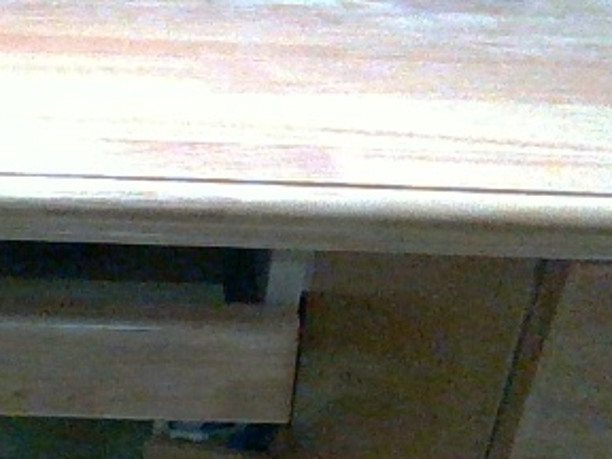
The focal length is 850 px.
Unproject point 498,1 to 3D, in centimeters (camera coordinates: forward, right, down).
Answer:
(67.3, 13.8, -16.7)

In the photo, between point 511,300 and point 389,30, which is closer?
point 511,300

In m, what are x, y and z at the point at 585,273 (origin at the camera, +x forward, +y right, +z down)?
(0.338, 0.103, 0.017)

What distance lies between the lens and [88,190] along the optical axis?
290 millimetres

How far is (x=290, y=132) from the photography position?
0.363 meters

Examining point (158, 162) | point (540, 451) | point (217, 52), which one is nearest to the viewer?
point (158, 162)

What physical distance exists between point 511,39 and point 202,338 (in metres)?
0.344

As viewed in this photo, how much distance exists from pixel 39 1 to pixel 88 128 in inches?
11.46

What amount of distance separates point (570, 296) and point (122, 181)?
17.6 cm

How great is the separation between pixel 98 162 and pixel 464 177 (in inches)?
5.40

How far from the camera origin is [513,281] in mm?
354

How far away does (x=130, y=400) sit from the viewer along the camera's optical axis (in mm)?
334

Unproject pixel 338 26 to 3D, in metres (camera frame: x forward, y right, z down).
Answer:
(0.580, 0.019, -0.132)

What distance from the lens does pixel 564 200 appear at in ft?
1.062

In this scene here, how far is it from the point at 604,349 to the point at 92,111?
0.765ft

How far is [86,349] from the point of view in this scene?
1.069 ft

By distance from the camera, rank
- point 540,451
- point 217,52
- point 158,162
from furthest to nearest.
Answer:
point 217,52 > point 540,451 > point 158,162

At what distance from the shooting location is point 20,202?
285 mm

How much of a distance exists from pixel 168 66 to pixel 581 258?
0.235 meters

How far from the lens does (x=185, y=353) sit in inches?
13.16

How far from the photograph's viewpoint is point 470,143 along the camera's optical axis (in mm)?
376

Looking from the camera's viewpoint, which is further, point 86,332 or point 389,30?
point 389,30

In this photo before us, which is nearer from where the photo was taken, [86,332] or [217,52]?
[86,332]
